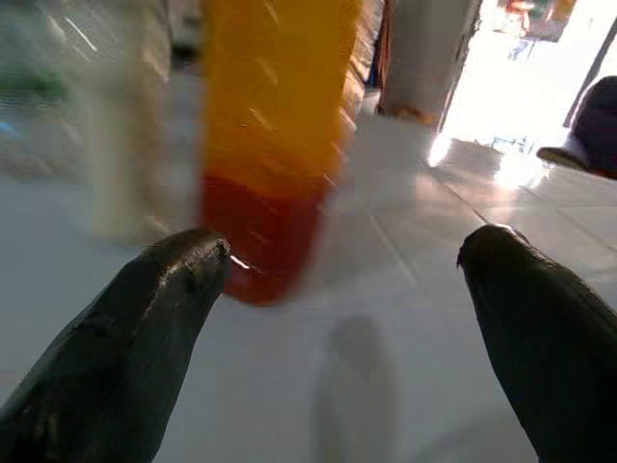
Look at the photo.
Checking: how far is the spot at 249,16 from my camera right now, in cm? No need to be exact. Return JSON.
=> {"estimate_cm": 13}
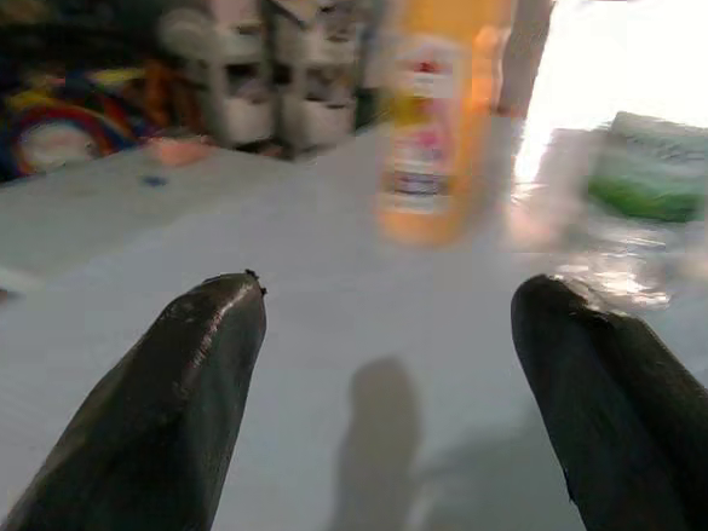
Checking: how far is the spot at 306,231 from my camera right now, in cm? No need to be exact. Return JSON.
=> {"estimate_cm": 31}
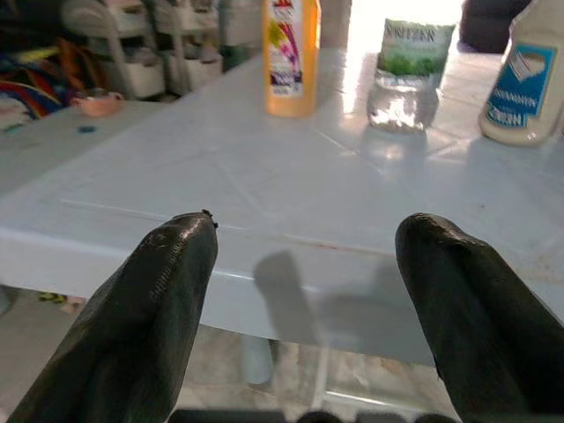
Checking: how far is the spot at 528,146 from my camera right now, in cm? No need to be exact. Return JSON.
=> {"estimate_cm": 31}
